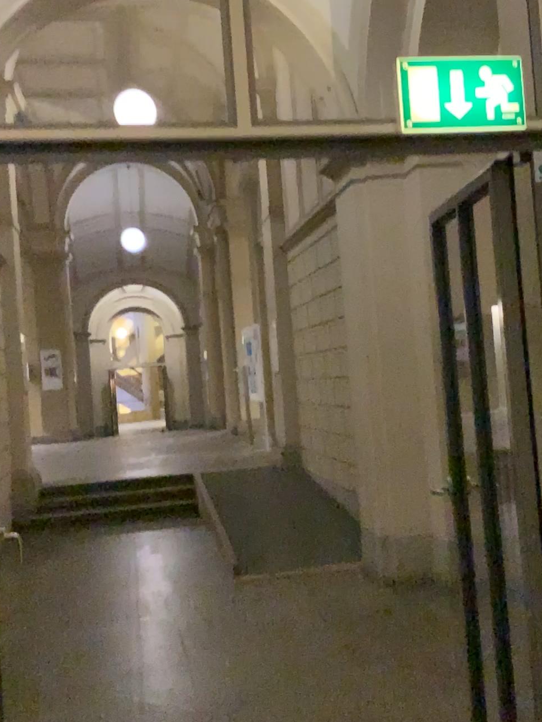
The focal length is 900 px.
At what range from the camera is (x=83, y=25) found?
2.39m

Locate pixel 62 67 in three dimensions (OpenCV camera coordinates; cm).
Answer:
(-55, -78, 237)

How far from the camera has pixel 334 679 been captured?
168 inches

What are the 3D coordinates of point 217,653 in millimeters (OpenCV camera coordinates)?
(-279, 1535, 4768)

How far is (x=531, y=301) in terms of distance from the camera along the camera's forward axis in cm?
258

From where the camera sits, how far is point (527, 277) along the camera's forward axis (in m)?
2.59

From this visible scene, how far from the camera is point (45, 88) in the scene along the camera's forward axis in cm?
236

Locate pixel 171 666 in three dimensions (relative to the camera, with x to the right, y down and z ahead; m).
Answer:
(-0.51, 1.55, 4.64)

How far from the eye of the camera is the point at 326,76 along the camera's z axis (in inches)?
97.3

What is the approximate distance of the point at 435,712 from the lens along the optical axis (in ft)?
12.4

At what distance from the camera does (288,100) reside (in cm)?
245

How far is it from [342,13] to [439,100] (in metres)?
0.37

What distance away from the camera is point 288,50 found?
247cm
